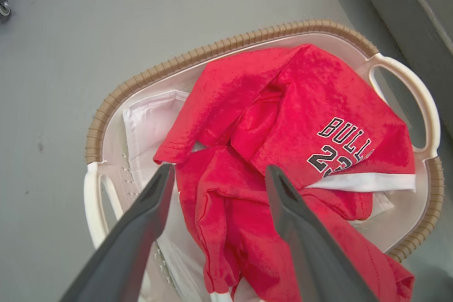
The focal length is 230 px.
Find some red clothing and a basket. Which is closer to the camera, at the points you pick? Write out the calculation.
Red clothing: pixel (288, 101), depth ≈ 23.1 cm
Basket: pixel (204, 50), depth ≈ 19.9 cm
Compare the depths: 19.9 < 23.1
Closer to the camera: basket
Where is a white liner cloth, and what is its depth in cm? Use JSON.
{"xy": [149, 125], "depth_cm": 21.7}
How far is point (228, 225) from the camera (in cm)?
19.1
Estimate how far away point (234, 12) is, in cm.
39.2
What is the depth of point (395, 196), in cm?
23.5
